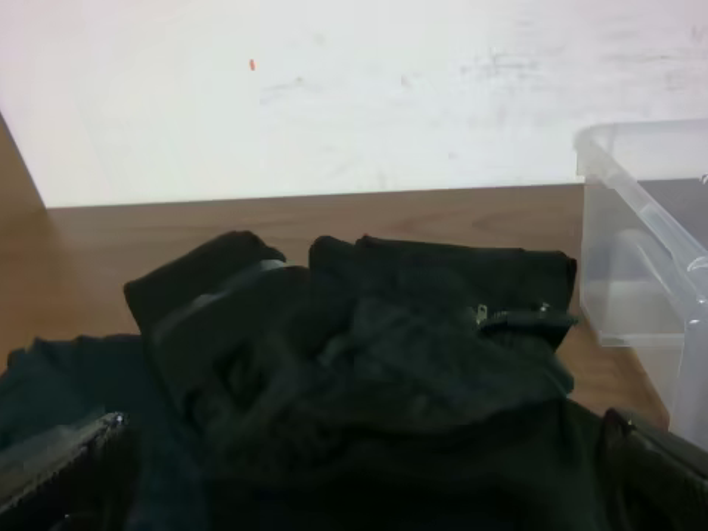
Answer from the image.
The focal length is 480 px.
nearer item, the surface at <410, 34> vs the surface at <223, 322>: the surface at <223, 322>
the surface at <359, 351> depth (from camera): 0.26 m
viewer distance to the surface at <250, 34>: 0.53 m
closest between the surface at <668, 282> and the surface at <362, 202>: the surface at <668, 282>
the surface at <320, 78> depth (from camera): 0.55 m
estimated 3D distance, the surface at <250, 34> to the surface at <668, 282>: 0.49 m
